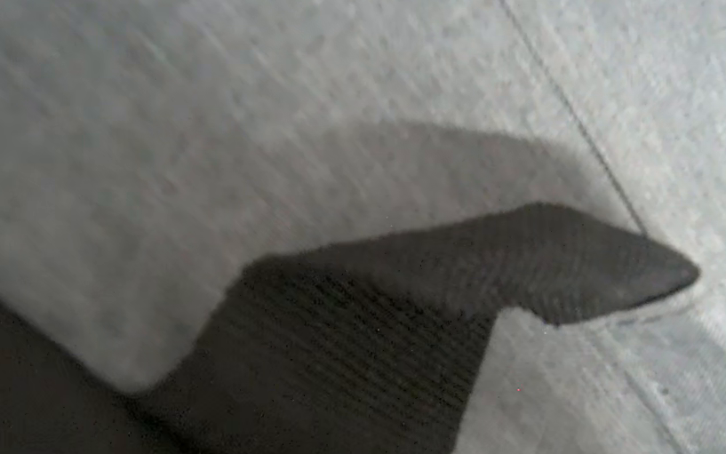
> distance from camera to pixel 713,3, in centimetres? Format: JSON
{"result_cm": 10.7}
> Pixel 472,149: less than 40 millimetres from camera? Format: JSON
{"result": false}
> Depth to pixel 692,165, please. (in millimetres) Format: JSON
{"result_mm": 106}
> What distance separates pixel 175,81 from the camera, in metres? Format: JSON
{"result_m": 0.082}
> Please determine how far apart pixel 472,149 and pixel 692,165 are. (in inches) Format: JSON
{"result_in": 1.9}
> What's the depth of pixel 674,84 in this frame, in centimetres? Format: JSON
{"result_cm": 10.3}
